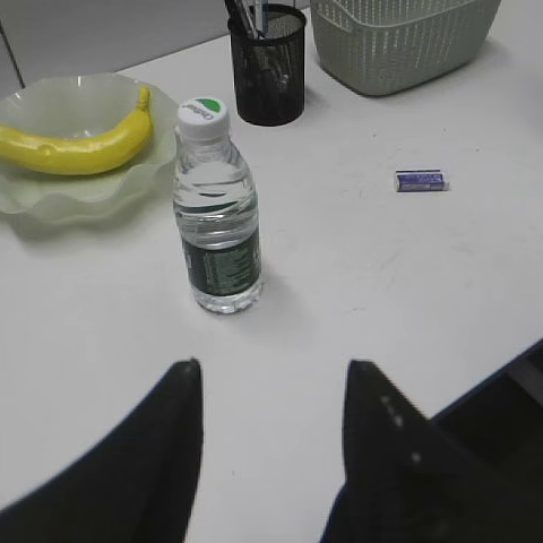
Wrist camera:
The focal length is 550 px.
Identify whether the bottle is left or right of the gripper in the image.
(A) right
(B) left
B
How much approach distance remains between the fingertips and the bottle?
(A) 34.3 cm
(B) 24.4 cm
B
